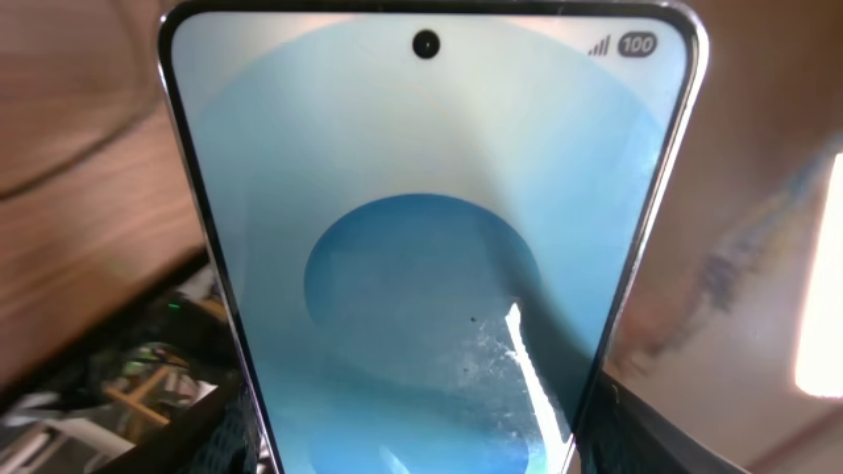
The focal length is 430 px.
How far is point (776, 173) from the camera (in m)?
0.830
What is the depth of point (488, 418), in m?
0.091
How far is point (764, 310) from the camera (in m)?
1.152
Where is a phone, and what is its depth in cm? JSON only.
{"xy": [428, 140], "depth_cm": 6.2}
